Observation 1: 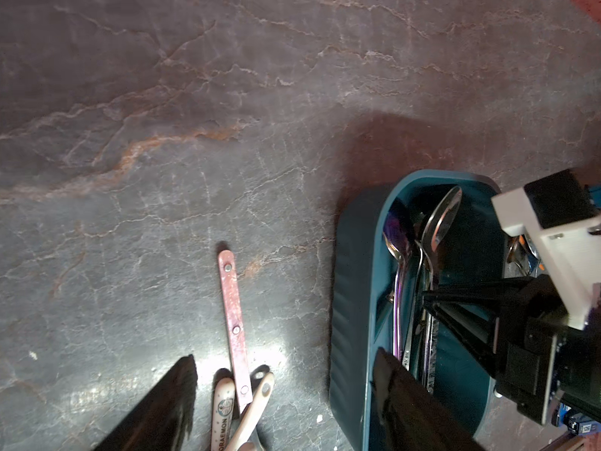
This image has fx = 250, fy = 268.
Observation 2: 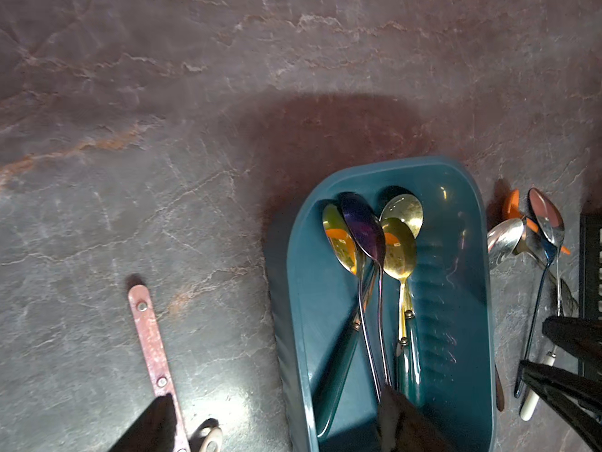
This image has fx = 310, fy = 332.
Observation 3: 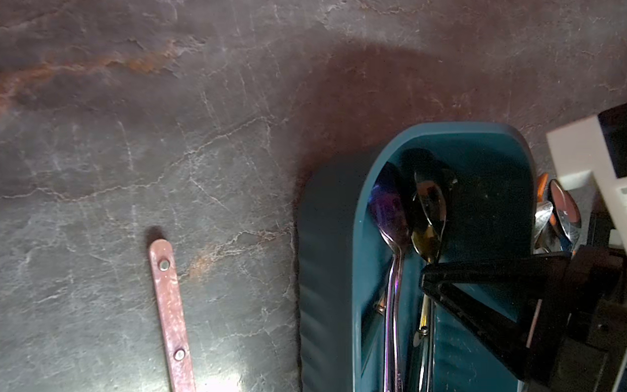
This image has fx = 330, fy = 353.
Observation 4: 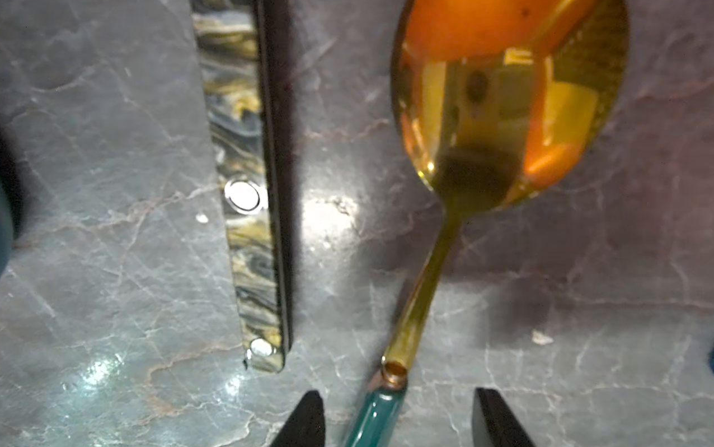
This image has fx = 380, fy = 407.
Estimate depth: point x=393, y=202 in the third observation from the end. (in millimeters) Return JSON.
{"result_mm": 260}

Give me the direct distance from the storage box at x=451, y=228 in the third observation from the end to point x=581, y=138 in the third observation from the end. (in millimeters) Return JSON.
{"result_mm": 321}

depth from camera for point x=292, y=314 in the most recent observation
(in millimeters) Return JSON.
{"result_mm": 115}

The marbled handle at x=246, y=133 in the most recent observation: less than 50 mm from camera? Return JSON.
{"result": false}

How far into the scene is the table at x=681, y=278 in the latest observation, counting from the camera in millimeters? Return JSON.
{"result_mm": 83}

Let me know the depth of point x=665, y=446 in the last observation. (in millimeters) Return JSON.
{"result_mm": 111}

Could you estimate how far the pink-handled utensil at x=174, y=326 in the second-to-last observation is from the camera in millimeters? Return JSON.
{"result_mm": 158}

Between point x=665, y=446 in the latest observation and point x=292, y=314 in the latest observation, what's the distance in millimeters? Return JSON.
{"result_mm": 122}

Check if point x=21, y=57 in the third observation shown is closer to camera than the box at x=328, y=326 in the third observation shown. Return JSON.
{"result": true}

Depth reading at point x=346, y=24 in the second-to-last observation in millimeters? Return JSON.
{"result_mm": 232}

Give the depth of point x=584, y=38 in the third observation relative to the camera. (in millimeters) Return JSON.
{"result_mm": 441}

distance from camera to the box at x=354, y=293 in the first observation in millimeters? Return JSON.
{"result_mm": 198}

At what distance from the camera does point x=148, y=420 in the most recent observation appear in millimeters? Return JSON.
{"result_mm": 159}

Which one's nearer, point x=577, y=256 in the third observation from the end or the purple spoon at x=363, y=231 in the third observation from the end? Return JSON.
{"result": "purple spoon at x=363, y=231 in the third observation from the end"}

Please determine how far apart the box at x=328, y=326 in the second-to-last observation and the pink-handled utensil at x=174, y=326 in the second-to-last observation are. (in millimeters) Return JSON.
{"result_mm": 82}

